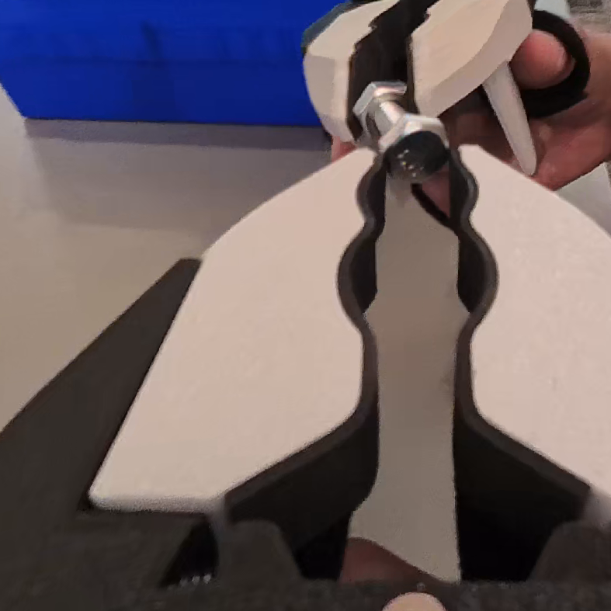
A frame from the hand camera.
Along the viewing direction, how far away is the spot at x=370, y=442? Roughly 3.1 inches from the viewpoint.
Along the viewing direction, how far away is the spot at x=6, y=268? Roughly 15.1 inches from the viewpoint.
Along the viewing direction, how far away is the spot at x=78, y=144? Roughly 18.5 inches from the viewpoint.
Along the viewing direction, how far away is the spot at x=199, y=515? Roughly 2.7 inches from the viewpoint.
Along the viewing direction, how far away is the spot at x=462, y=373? Roughly 3.1 inches from the viewpoint.
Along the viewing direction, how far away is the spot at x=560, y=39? Roughly 6.9 inches from the viewpoint.
